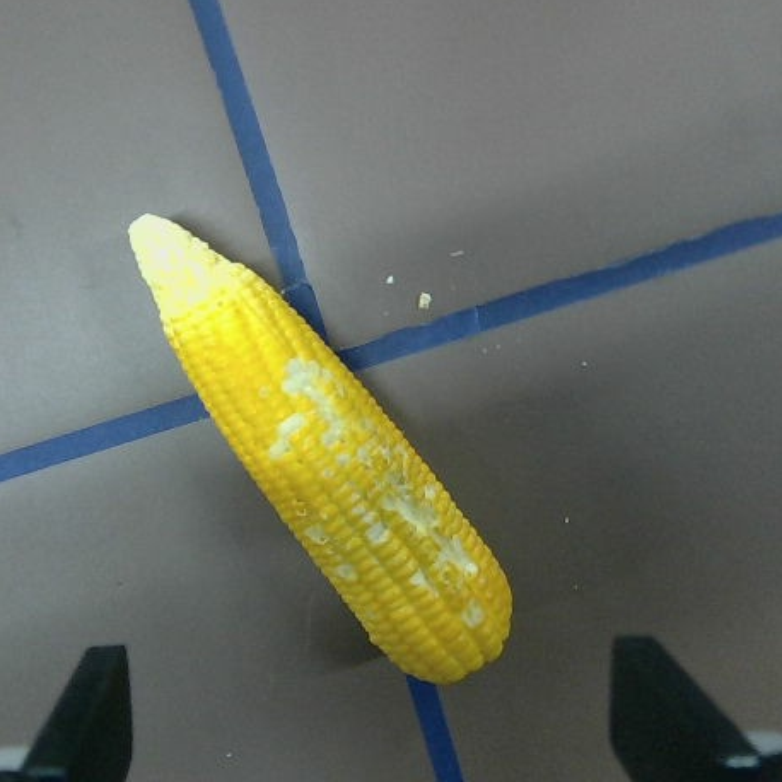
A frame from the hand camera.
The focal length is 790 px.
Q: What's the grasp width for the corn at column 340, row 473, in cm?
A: Around 4.7 cm across.
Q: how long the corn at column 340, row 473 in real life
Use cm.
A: Roughly 18.3 cm.
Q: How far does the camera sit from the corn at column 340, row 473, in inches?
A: It's 9.8 in away.
